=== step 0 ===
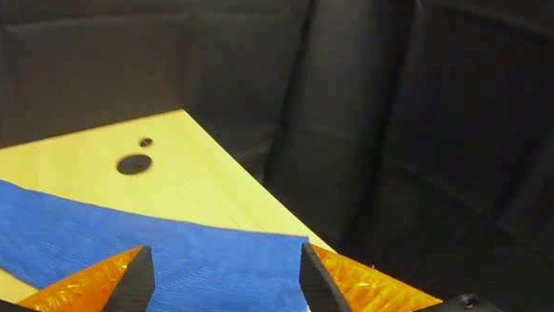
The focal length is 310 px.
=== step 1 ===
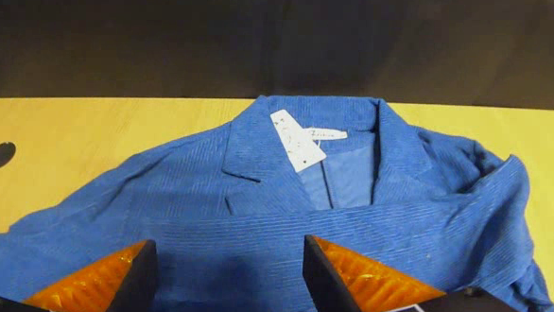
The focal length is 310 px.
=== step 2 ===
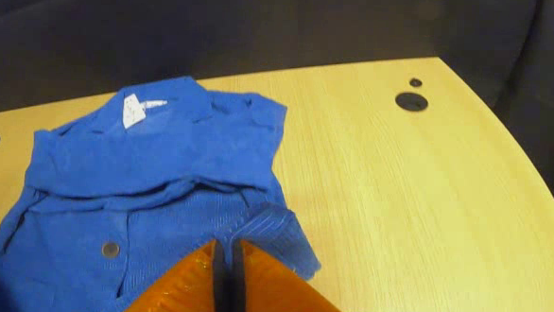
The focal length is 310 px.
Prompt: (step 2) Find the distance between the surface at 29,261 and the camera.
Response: About 9.8 in.

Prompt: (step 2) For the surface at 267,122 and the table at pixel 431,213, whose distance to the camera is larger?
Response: The surface at 267,122 is more distant.

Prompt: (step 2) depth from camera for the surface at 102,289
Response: The surface at 102,289 sits about 9.5 in away.

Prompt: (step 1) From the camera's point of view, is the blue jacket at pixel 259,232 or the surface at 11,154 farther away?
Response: The surface at 11,154.

